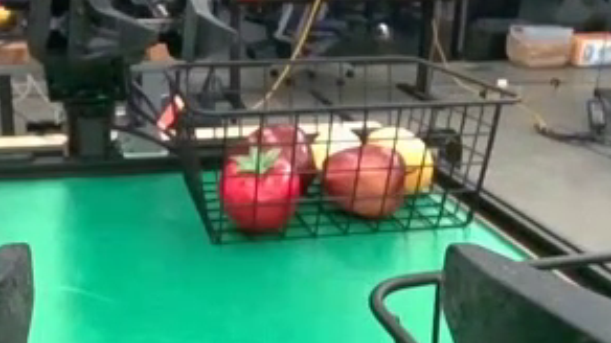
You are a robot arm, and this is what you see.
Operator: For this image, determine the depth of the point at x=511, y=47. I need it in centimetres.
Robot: roughly 536.1cm
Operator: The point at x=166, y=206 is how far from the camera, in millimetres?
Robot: roughly 657mm
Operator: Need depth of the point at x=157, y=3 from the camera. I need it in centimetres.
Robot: roughly 59.7cm
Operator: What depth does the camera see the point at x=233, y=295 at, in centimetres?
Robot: roughly 50.1cm
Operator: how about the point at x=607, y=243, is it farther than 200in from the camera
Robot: no
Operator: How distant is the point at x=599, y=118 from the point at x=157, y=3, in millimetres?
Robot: roughly 3956mm
